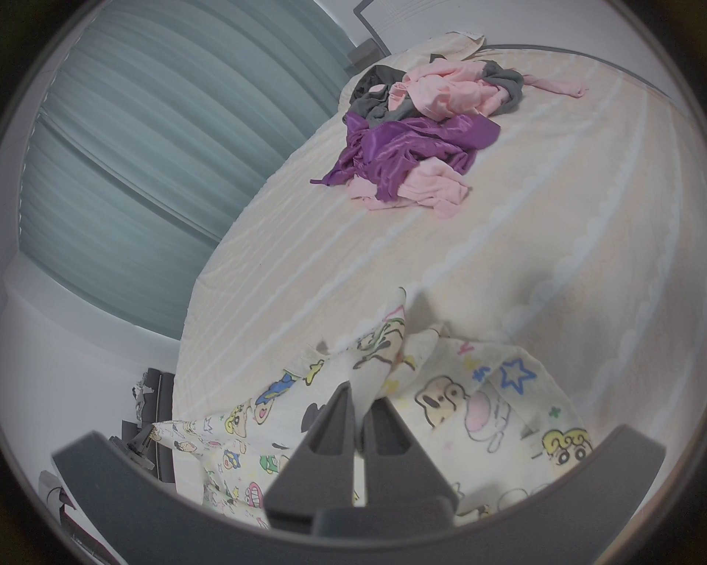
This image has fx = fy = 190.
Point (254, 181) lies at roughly 114.7cm from the camera.
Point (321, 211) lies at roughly 34.8cm from the camera.
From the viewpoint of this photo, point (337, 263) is 25.4cm away.
